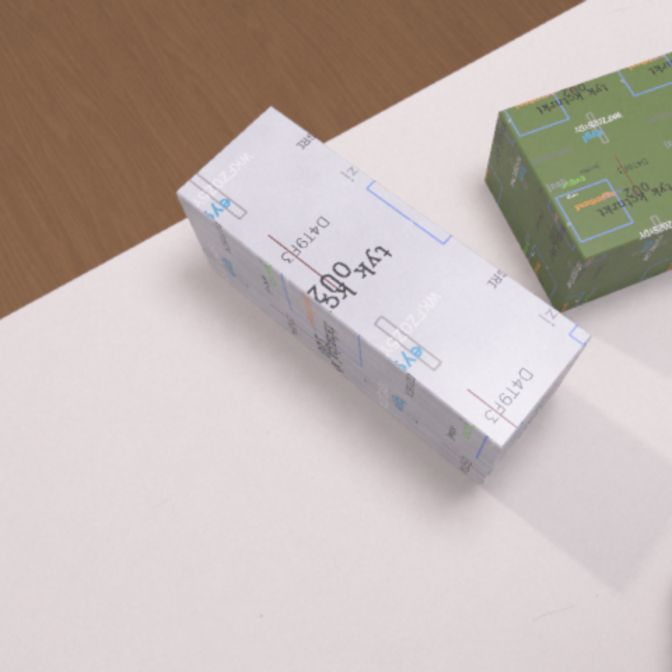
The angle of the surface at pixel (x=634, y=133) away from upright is 90°.
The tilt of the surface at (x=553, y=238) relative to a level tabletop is 90°.
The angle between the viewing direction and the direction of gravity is 22°.
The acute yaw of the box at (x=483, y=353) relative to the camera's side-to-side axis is 42°.
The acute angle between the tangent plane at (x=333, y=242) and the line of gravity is 90°.
